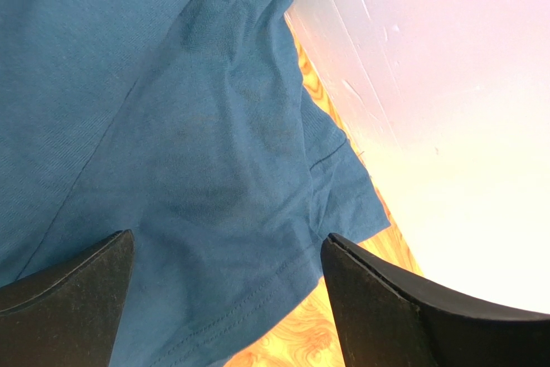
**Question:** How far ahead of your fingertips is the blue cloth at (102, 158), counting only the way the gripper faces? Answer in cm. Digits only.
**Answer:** 2.5

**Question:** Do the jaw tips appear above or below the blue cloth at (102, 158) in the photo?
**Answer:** below

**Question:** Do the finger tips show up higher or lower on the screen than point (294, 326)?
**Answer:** higher

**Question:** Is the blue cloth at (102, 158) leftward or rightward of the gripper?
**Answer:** left

